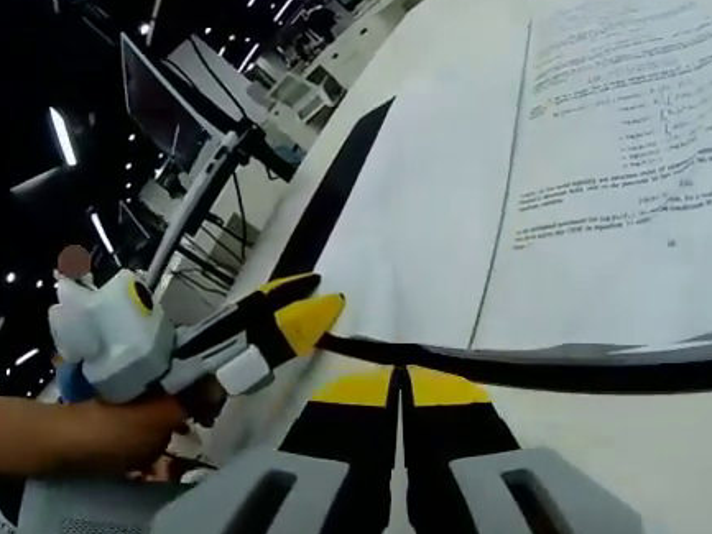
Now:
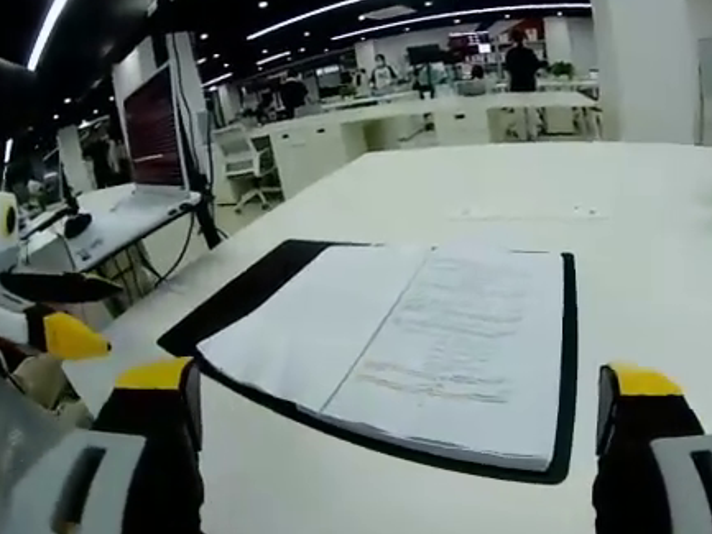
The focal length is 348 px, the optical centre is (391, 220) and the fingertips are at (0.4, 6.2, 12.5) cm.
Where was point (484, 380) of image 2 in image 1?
out of view
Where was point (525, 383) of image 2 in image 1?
out of view
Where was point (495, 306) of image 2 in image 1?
[671, 30]
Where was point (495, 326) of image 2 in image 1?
[694, 51]
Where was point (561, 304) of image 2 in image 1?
out of view
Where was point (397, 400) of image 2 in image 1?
[622, 246]
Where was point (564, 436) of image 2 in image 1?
out of view
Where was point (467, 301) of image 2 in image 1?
[627, 39]
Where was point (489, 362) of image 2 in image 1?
out of view
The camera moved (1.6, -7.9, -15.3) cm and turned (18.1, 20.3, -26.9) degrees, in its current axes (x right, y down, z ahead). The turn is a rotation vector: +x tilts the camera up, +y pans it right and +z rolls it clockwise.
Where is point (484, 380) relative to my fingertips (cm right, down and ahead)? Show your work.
In image 1: out of view, so can't triangulate
Estimated depth ~ 26.0 cm
Right of the camera ~ 7.7 cm
Down from the camera ~ 13.3 cm
Offset = (right, down, depth) - fingertips = (7.7, 13.3, 26.0) - (0.4, 6.2, 12.5) = (7.3, 7.1, 13.5) cm
Would the fingertips close on that exact spot? no
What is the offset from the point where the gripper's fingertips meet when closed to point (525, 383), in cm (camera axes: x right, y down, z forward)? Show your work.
In image 1: out of view, so can't triangulate
Estimated depth ~ 24.6 cm
Right of the camera ~ 10.9 cm
Down from the camera ~ 13.3 cm
Offset = (right, down, depth) - fingertips = (10.9, 13.3, 24.6) - (0.4, 6.2, 12.5) = (10.5, 7.1, 12.1) cm
Would the fingertips close on that exact spot? no
